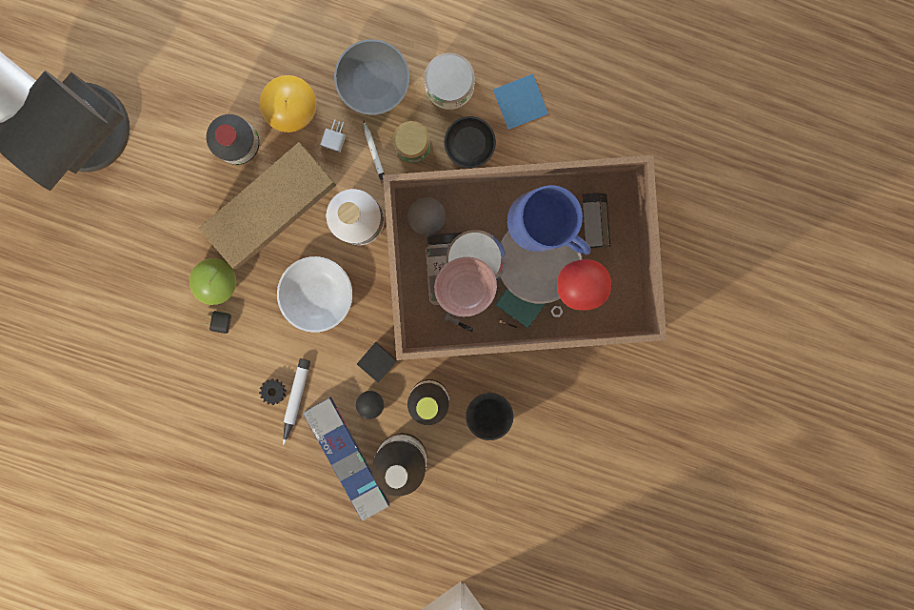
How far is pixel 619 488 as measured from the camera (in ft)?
9.80

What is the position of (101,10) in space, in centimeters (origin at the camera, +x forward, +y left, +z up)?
(298.0, 53.7, 44.5)

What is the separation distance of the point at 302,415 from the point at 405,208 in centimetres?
34.9

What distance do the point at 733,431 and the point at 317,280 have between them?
670 mm

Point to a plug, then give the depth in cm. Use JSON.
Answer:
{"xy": [219, 322], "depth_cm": 295.7}

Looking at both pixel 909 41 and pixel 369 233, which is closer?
pixel 369 233

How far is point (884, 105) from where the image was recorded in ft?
9.79

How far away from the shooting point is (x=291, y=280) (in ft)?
9.75

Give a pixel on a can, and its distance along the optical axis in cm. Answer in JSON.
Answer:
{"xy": [449, 81], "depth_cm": 287.2}

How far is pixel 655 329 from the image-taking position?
2.82m

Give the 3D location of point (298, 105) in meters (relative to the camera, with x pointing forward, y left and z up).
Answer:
(2.907, 0.234, 0.294)

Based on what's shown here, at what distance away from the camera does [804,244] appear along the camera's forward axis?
2985 mm

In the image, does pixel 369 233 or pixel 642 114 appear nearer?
pixel 369 233

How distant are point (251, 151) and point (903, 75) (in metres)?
0.99

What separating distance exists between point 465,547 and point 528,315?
0.37m

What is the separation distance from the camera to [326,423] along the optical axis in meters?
2.95

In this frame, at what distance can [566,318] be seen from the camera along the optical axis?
9.785 ft

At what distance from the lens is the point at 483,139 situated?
297.8cm
